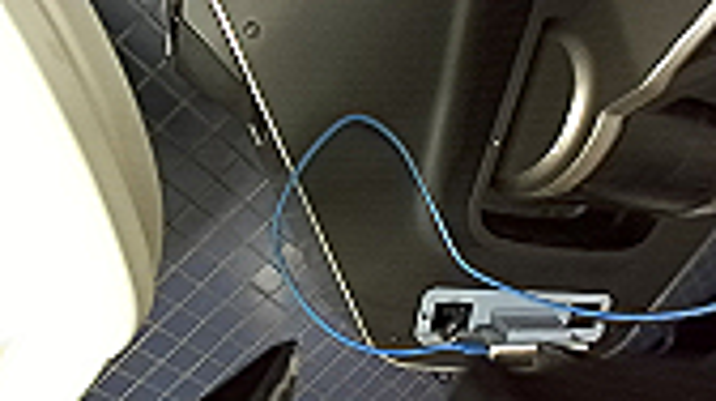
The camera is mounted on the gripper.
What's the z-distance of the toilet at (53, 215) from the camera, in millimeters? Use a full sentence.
From the viewpoint of this photo, the toilet at (53, 215) is 137 millimeters away.

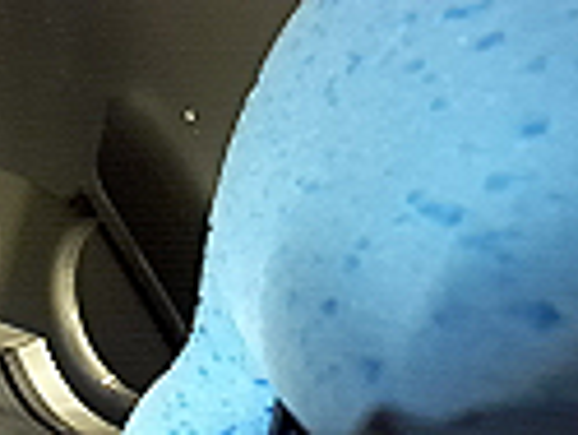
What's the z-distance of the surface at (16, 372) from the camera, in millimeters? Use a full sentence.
From the viewpoint of this photo, the surface at (16, 372) is 164 millimeters away.

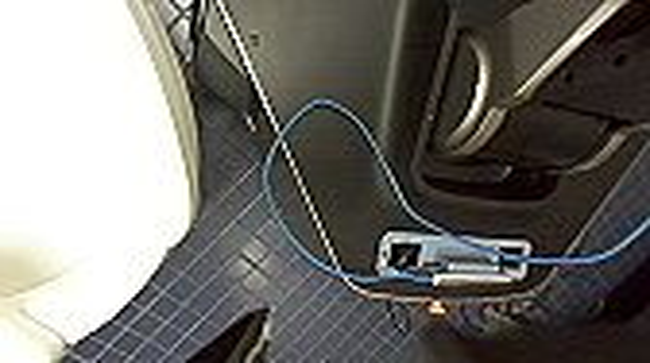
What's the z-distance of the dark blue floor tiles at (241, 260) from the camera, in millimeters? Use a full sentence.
From the viewpoint of this photo, the dark blue floor tiles at (241, 260) is 725 millimeters away.

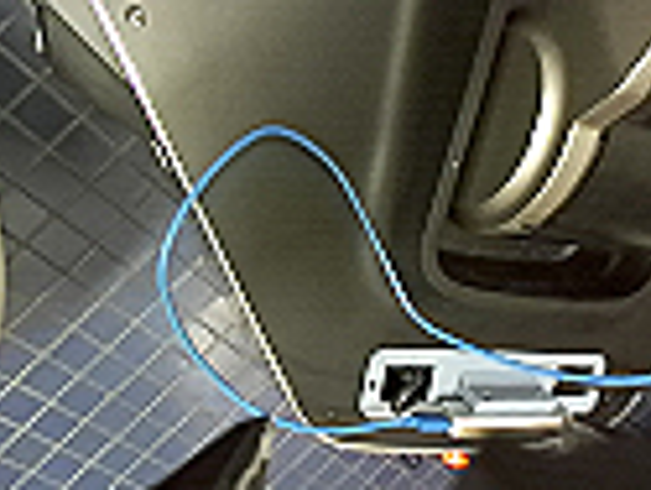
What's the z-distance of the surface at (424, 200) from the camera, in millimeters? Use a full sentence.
From the viewpoint of this photo, the surface at (424, 200) is 280 millimeters away.

